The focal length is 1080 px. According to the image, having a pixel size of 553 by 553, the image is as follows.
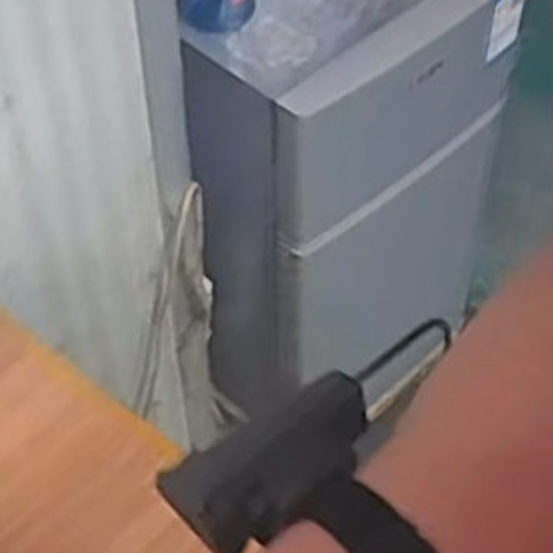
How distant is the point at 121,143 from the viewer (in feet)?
3.43

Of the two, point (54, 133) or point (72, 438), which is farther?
point (54, 133)

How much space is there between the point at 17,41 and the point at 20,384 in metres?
0.28

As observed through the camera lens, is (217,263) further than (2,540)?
Yes

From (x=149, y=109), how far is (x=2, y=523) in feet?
1.41

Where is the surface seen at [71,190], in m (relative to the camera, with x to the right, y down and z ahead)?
(-0.200, -0.084, 1.040)

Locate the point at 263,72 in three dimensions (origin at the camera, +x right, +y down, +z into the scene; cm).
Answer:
(-1.3, -21.2, 112.5)

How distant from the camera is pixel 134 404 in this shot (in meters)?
1.26

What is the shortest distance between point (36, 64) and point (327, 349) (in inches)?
31.04

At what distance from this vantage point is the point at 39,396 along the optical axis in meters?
0.89

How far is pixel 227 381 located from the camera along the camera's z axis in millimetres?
1576

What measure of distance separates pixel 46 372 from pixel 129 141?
0.27 m

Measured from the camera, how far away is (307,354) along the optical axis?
5.080 ft

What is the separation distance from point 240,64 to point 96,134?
0.20 metres

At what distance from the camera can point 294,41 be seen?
115.7 centimetres

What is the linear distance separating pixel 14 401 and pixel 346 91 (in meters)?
0.48

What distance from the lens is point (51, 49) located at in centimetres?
89.1

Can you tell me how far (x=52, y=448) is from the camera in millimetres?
837

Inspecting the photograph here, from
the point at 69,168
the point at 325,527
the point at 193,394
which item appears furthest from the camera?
the point at 193,394

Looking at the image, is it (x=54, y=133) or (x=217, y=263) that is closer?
(x=54, y=133)

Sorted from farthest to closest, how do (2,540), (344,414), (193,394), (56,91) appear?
(193,394) → (56,91) → (2,540) → (344,414)

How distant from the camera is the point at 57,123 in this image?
37.53 inches

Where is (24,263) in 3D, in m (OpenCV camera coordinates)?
(-0.242, -0.012, 1.024)
